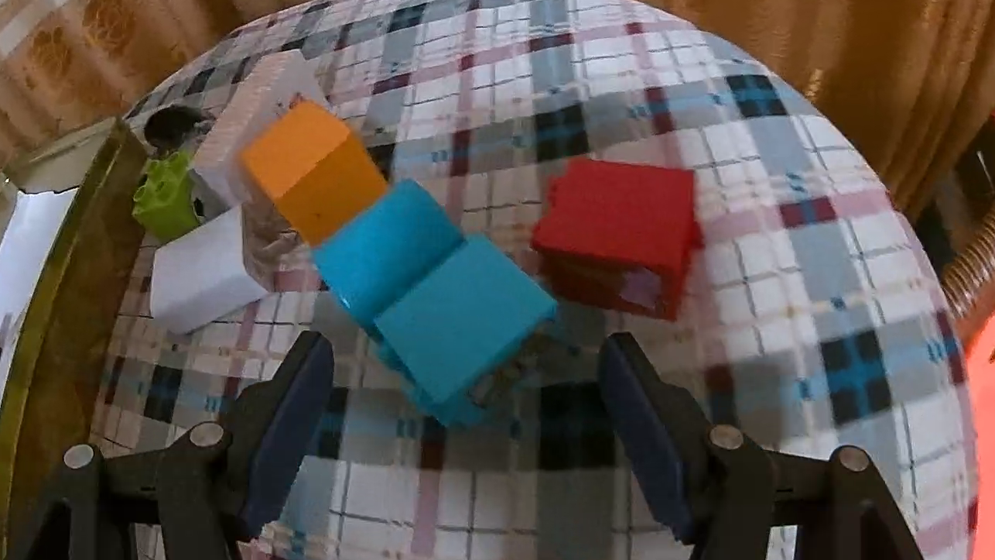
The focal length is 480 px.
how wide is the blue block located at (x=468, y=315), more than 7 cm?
No.
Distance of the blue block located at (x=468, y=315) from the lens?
11.6 cm.
